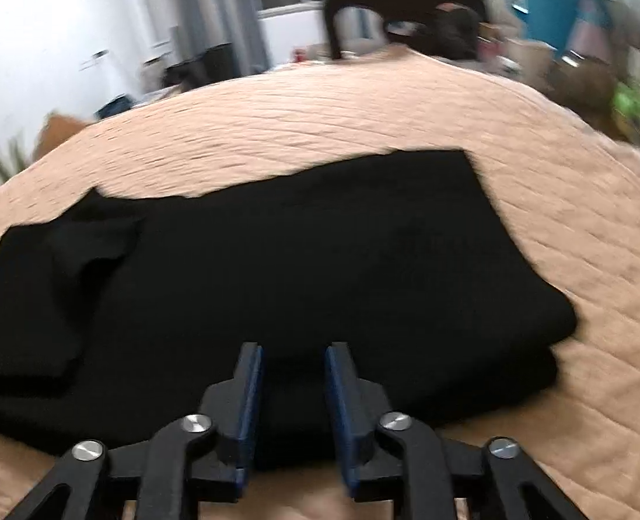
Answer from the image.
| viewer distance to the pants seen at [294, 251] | 0.174 meters |
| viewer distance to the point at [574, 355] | 0.123 meters |
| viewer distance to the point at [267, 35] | 3.669 meters |
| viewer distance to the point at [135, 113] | 0.649 meters |
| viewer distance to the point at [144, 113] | 0.621 meters |
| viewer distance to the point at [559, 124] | 0.273 meters |
